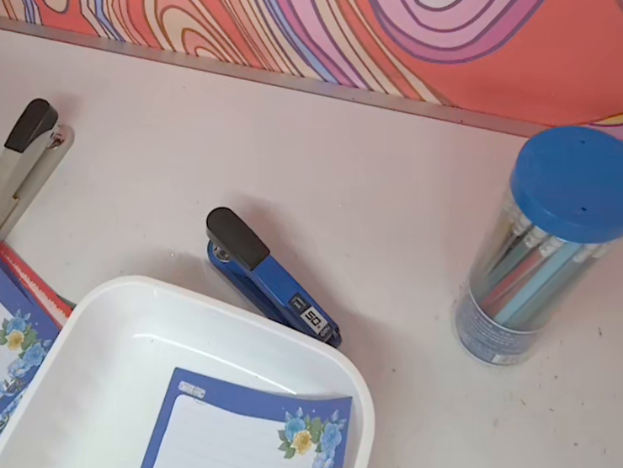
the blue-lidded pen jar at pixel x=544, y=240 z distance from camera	35.1 cm.
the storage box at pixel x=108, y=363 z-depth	48.8 cm.
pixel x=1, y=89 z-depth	66.5 cm.
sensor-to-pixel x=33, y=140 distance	56.5 cm.
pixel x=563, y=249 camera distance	34.8 cm.
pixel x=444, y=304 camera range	53.1 cm.
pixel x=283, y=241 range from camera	56.2 cm.
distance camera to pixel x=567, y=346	51.3 cm.
